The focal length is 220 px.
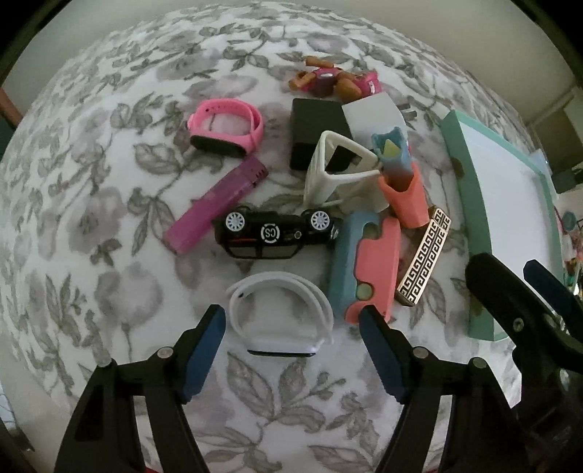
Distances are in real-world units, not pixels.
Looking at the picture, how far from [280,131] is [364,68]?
5.92 inches

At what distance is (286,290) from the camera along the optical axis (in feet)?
0.45

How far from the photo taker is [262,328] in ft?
0.43

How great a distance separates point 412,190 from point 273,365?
0.418ft

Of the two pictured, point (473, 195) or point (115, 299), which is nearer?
point (115, 299)

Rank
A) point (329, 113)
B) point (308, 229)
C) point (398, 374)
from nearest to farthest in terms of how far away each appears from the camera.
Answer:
point (398, 374) → point (308, 229) → point (329, 113)

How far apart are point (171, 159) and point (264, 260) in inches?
4.21

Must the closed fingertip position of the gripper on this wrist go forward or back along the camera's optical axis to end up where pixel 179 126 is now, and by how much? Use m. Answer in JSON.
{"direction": "forward", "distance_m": 0.019}

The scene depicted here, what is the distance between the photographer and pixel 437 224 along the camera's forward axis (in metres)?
0.14

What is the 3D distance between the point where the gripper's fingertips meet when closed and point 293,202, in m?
0.07

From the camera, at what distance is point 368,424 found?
124 millimetres

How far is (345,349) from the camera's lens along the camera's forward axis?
0.13m

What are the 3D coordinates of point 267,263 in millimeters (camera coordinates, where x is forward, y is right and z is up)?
(138, -14, -8)

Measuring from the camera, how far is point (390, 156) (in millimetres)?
100

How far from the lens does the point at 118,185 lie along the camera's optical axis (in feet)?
0.45

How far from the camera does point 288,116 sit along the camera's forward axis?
0.16m

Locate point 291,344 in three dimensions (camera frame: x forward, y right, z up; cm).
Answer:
(11.2, 0.0, -5.0)

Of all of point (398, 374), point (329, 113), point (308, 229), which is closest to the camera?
point (398, 374)

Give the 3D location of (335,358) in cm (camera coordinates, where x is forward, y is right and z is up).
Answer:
(13.2, 2.9, -7.0)

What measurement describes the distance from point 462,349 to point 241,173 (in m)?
0.23

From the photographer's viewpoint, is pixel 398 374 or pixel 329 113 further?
pixel 329 113

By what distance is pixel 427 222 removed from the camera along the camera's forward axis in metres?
0.14

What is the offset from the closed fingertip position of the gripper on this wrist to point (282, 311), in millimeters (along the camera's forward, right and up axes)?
(4, -5, -3)

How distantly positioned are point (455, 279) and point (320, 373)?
13.3 centimetres

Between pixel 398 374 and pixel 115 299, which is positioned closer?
pixel 398 374

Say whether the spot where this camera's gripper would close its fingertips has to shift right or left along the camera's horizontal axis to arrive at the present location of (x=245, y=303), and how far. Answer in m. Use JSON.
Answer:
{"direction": "left", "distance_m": 0.028}

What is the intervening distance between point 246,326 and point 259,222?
0.07 m
